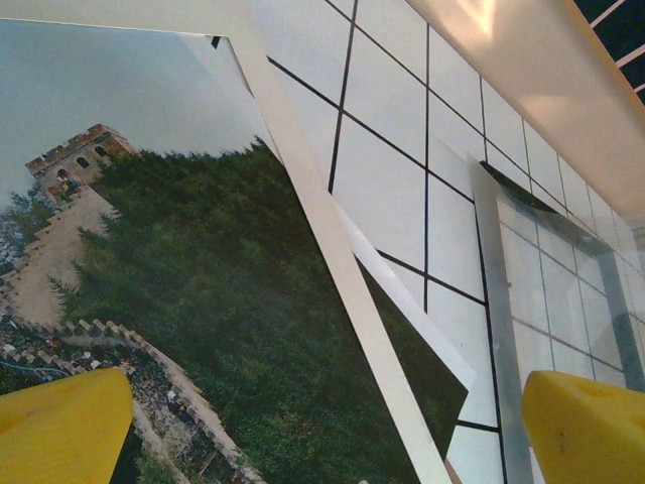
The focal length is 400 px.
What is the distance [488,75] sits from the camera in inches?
19.22

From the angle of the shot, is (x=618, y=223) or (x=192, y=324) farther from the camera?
(x=618, y=223)

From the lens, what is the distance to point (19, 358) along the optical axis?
141 millimetres

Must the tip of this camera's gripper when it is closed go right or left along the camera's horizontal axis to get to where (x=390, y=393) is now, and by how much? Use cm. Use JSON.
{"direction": "right", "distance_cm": 4.2}

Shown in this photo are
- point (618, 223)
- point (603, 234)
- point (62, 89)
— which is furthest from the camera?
point (618, 223)

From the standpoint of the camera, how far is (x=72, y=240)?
16.2 cm

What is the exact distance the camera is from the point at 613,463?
0.220 feet

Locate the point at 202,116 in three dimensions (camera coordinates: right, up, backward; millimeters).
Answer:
(-65, 70, -218)

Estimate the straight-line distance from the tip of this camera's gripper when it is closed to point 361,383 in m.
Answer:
0.149

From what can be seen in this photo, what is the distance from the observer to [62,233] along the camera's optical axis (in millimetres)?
160

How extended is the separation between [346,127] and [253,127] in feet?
0.272

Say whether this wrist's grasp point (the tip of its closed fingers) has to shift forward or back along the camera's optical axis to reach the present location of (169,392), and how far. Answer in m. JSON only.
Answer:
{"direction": "forward", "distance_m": 0.075}

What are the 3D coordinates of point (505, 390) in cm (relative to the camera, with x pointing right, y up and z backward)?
(15.3, -12.1, -32.7)

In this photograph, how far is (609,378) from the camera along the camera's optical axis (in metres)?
0.473

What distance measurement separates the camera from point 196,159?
0.208 m

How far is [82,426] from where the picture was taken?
0.076 meters

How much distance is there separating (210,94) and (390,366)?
19.6cm

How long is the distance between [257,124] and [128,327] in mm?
138

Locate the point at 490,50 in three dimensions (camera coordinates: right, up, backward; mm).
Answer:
(197, 225, -459)

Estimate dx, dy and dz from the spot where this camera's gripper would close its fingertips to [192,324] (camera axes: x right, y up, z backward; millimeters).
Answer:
(-60, -2, -89)

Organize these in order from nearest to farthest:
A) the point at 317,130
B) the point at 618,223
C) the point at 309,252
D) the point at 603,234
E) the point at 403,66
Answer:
1. the point at 309,252
2. the point at 317,130
3. the point at 403,66
4. the point at 603,234
5. the point at 618,223

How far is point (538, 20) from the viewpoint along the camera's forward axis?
16.61 inches

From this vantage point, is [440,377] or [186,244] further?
[440,377]

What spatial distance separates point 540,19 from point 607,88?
14.5 cm

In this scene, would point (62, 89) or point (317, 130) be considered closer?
point (62, 89)

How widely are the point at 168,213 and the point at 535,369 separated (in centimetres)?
35.2

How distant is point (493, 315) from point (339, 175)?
191mm
